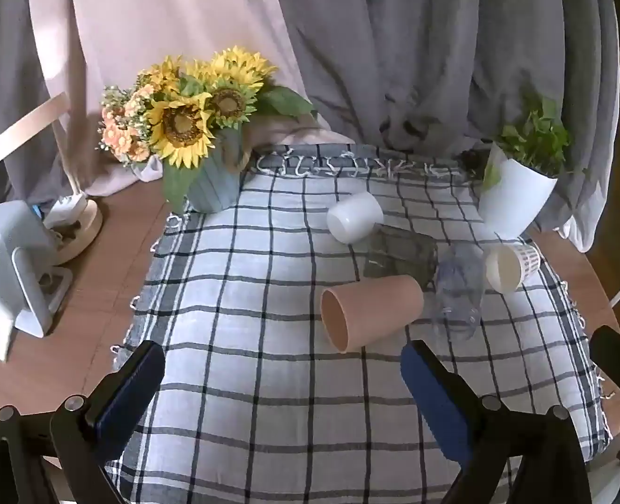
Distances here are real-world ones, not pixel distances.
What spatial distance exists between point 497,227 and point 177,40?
26.64 inches

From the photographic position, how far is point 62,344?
297 mm

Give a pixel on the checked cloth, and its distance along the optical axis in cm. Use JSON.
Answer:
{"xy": [262, 365], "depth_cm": 30.7}

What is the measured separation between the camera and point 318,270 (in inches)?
15.86

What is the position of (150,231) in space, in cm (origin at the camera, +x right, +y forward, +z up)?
(-28.9, 46.7, 3.9)

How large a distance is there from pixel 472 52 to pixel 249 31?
378mm

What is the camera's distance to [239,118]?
0.316 metres

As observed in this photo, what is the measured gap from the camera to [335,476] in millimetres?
222

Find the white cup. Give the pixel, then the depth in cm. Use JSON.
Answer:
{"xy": [355, 216], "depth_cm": 40.3}

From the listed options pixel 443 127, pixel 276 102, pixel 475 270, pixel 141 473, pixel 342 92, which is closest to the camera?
pixel 141 473

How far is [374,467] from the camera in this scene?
227 mm

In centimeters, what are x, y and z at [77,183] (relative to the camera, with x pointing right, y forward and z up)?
(-53.5, 49.3, 16.6)

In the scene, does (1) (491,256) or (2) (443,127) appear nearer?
(1) (491,256)

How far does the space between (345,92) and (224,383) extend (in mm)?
523

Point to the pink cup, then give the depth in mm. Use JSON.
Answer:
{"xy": [372, 312], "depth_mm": 289}

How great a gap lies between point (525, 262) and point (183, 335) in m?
0.486

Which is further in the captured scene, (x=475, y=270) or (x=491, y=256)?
(x=491, y=256)

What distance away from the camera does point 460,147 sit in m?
0.552

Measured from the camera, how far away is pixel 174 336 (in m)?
0.324

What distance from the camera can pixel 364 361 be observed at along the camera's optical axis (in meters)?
0.312
